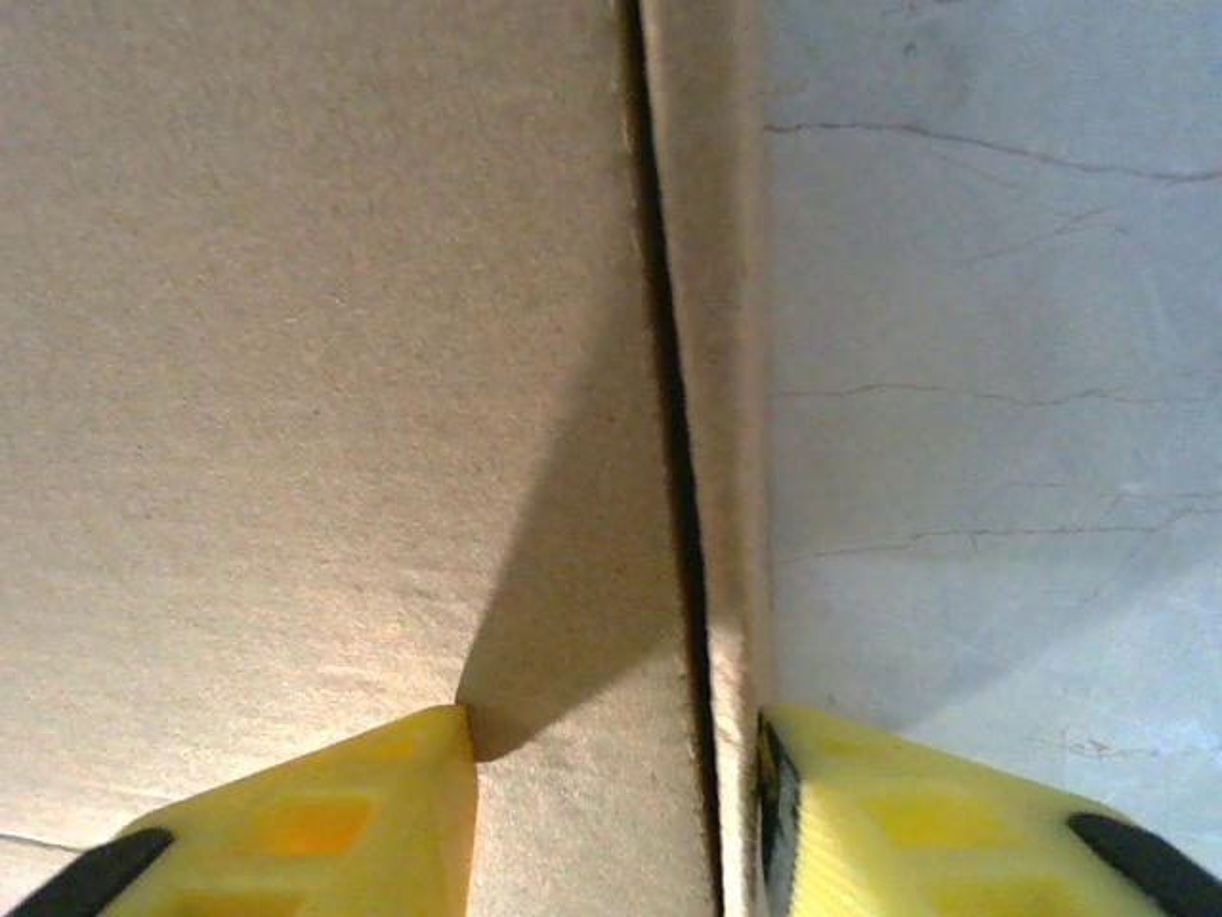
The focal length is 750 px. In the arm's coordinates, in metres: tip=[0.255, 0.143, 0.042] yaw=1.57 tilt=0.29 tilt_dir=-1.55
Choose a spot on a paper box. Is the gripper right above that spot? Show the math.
Paper box: pixel (556, 631)
Going straight down, the gripper lands at: (618, 733)
Gap right in the picture ≈ -0.008 m
Gap up in the picture ≈ 0.014 m
Picture right, in the arm's axes = (cos(yaw), sin(yaw)) = (cos(1.57), sin(1.57)) = (0.001, 1.000)
Picture up, in the arm's axes = (-sin(yaw), cos(yaw)) = (-1.000, 0.001)
Move = gap right × picture right + gap up × picture up = -0.008 × (0.001, 1.000) + 0.014 × (-1.000, 0.001) = (-0.014, -0.008) m
New position = tip + move = (0.255, 0.143) + (-0.014, -0.008) = (0.241, 0.135) m
Length of the move = √((-0.014)² + (-0.008)²) = 0.016 m
Lined up (within 0.02 m)? 0.016 < 0.02, so yes
